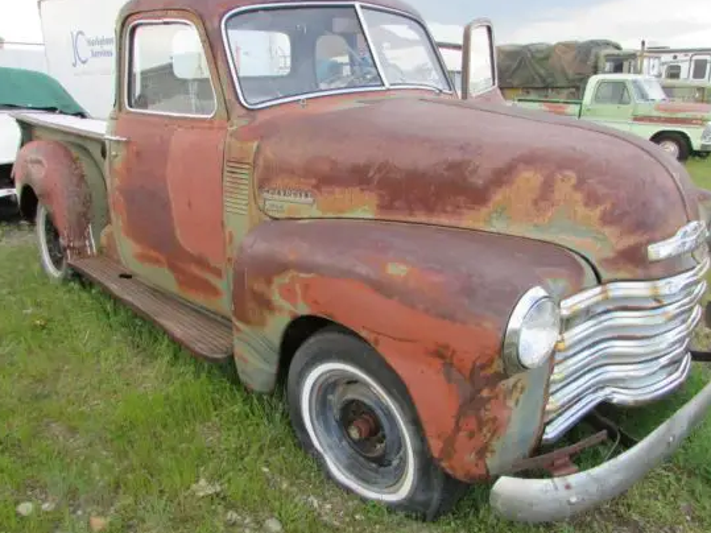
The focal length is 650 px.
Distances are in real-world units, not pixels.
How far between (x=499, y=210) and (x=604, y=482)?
95cm

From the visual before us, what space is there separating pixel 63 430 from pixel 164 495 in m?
0.79

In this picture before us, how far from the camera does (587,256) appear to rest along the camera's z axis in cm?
215

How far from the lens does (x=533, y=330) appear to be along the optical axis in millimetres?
1897

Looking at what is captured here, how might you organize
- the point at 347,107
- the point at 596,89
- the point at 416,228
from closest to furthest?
the point at 416,228
the point at 347,107
the point at 596,89

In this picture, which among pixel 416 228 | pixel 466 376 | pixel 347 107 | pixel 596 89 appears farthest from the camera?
pixel 596 89

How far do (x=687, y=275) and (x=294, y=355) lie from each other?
151 centimetres

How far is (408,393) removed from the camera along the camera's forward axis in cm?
218

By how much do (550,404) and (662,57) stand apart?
2211 cm

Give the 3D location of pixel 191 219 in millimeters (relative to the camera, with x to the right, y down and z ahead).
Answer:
(-804, -230, 3221)

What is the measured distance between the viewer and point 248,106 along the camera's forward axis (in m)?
2.99

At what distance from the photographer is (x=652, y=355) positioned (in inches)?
89.6

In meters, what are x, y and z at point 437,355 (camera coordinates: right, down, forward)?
(0.25, 0.28, 2.00)

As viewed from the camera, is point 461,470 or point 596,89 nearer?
point 461,470

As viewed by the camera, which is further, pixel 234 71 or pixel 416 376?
pixel 234 71

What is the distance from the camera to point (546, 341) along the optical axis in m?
1.92

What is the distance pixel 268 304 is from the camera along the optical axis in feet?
8.40

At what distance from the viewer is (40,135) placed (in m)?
5.01

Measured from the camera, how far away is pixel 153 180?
3.44m

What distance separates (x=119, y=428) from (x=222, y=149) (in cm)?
139

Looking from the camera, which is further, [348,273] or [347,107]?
[347,107]

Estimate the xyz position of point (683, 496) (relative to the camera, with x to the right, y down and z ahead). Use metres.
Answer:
(1.33, 0.93, 2.57)

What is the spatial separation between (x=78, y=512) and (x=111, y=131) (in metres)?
2.14
